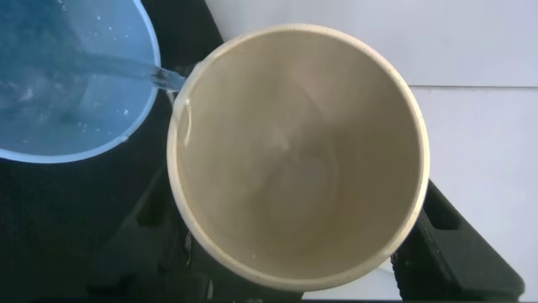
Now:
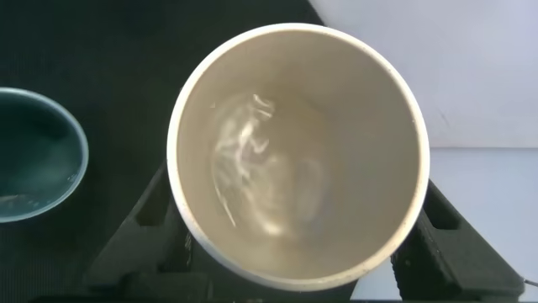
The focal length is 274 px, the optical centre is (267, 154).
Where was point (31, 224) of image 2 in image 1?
out of view
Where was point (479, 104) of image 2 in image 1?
hidden
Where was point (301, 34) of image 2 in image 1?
moved
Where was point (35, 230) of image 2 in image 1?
out of view
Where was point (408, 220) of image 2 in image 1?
on the gripper
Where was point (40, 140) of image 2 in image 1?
out of view
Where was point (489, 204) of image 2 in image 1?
out of view
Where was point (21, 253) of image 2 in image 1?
out of view
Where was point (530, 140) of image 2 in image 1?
hidden
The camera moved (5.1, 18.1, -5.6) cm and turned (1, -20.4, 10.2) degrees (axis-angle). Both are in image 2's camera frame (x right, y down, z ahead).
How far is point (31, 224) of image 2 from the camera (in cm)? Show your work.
In image 1: out of view, so can't triangulate
Depth ≈ 22.7 cm
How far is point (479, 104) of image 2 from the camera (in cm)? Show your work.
In image 1: hidden, so can't triangulate
Depth ≈ 40.1 cm
